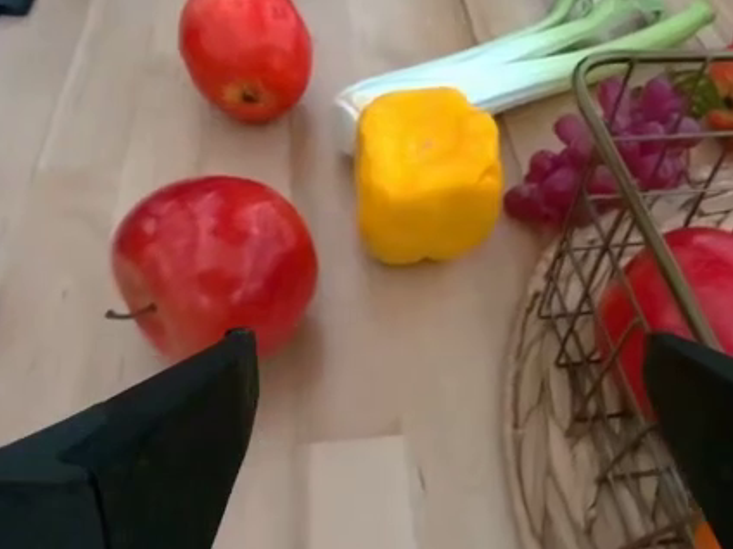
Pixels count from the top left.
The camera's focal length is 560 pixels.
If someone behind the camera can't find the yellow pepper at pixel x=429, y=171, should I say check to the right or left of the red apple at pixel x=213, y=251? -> right
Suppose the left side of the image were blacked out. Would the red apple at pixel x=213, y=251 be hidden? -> yes
